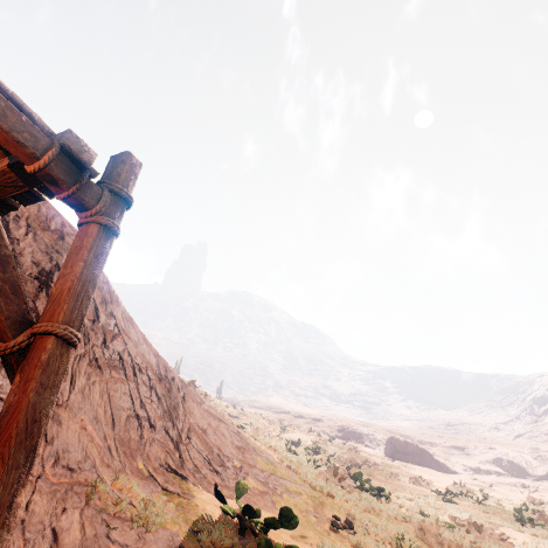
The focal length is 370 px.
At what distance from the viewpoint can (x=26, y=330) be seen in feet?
7.89

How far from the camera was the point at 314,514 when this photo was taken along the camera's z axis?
22.7 ft

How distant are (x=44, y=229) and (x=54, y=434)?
389cm

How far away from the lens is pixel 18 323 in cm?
236

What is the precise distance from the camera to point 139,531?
4.10 metres

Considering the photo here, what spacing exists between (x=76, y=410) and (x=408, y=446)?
45.7 metres

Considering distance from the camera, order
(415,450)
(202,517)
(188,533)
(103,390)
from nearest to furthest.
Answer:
(188,533), (202,517), (103,390), (415,450)

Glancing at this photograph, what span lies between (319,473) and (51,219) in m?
8.21

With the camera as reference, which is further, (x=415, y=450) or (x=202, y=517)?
(x=415, y=450)

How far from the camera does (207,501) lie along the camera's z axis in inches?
209

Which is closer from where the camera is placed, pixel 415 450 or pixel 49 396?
pixel 49 396

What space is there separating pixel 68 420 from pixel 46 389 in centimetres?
278

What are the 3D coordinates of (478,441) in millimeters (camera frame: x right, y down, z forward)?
(31230, 25529, 64555)

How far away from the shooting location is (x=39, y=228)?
6428mm

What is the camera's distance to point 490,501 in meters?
25.3

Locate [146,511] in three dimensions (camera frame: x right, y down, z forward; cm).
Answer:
(-146, 265, 434)

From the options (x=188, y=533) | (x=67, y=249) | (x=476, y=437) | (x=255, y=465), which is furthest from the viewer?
(x=476, y=437)

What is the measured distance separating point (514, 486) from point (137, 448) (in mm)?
53683

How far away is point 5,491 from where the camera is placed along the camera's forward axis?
208 cm

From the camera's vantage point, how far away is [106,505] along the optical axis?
4135 mm

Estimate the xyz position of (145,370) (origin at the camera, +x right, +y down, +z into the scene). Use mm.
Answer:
(-2357, 1731, 6738)

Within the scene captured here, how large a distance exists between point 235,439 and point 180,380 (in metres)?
1.66

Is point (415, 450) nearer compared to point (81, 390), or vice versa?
point (81, 390)
